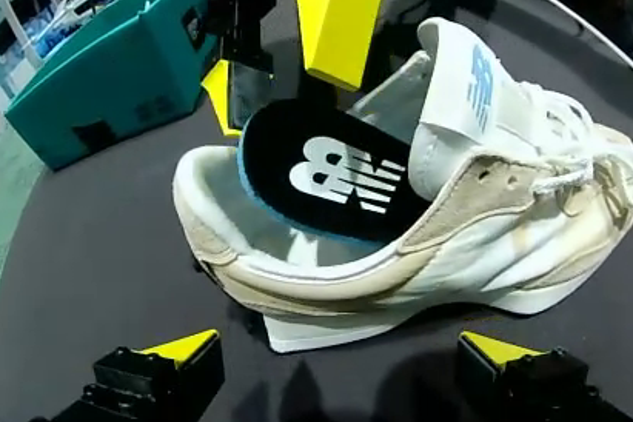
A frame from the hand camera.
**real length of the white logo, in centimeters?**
3.6

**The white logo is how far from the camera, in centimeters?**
12.1

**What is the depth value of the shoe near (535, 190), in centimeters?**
11.2

